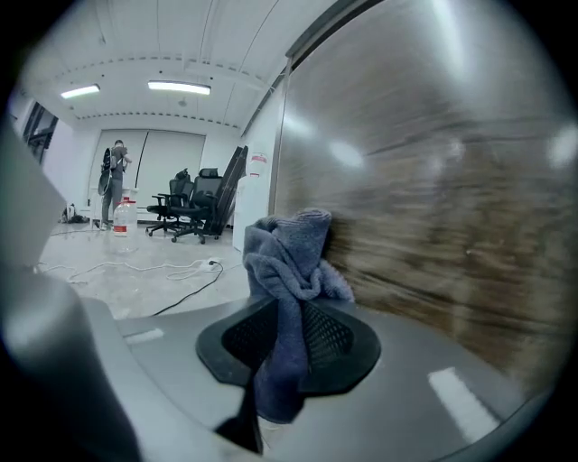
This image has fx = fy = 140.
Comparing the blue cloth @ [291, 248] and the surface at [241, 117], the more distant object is the surface at [241, 117].
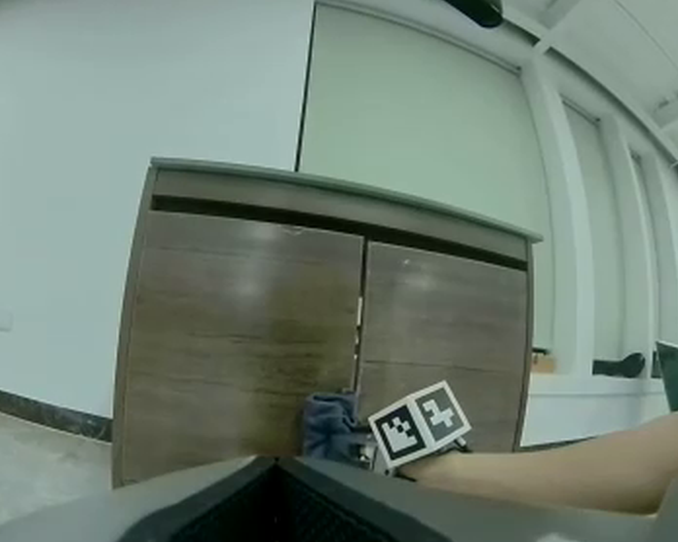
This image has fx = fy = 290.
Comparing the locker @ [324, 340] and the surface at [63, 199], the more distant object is the surface at [63, 199].
